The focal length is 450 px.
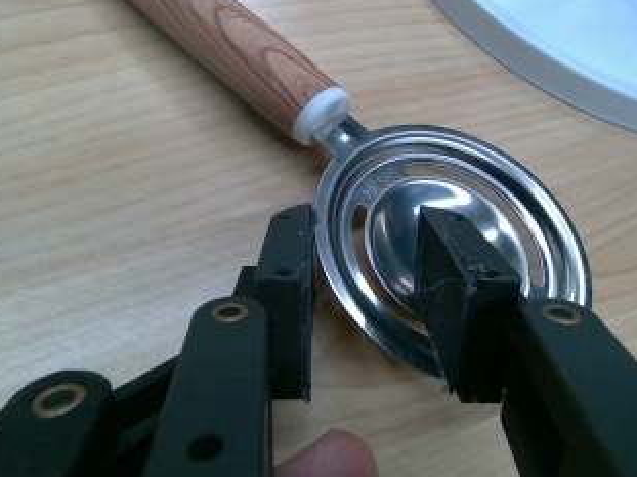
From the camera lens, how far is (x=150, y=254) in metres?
0.106

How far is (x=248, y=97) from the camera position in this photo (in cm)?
12.4

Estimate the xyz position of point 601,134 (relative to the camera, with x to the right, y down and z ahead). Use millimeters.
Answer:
(106, -39, 164)

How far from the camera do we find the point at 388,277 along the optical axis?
0.099m

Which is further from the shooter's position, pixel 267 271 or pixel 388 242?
pixel 388 242

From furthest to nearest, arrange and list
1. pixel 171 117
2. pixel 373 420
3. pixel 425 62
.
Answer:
pixel 425 62
pixel 171 117
pixel 373 420

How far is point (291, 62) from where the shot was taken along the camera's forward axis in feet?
0.348

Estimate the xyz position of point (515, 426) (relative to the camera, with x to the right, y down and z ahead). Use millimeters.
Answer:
(32, 31, 72)

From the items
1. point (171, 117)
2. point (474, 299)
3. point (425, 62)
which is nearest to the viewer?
point (474, 299)

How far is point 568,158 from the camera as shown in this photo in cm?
15.4

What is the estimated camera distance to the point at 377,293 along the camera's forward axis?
10.0 cm

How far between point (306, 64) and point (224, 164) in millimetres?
35

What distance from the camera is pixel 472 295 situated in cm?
7.2

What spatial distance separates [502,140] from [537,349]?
0.105m

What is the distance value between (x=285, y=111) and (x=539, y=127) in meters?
0.102

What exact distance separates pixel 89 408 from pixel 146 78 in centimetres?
10.4

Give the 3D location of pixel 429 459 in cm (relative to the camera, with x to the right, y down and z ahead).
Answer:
(2.5, 4.9, 9.8)

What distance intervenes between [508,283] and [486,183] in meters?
0.050

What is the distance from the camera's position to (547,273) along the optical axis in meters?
0.108

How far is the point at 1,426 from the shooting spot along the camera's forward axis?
0.172 feet

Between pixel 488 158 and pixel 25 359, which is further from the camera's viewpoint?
pixel 488 158

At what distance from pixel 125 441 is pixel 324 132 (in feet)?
0.249

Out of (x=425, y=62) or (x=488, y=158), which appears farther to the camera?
(x=425, y=62)
